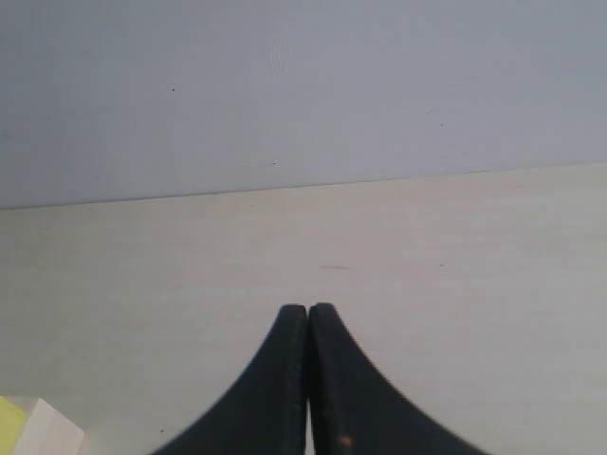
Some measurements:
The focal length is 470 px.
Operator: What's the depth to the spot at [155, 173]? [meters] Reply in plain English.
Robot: Looking through the camera, the spot at [155, 173] is about 0.643 metres away.
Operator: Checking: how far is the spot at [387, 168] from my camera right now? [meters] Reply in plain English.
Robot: The camera sees the spot at [387, 168] at a depth of 0.612 metres.
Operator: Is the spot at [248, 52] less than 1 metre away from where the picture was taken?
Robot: yes
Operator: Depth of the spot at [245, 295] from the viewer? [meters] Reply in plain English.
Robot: Measured from the camera, the spot at [245, 295] is 0.528 metres away.
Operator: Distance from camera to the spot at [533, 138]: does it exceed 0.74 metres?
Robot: no
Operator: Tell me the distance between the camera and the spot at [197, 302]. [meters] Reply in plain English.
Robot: From where the picture was taken, the spot at [197, 302] is about 0.531 metres away.
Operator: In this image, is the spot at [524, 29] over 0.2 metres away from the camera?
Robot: yes
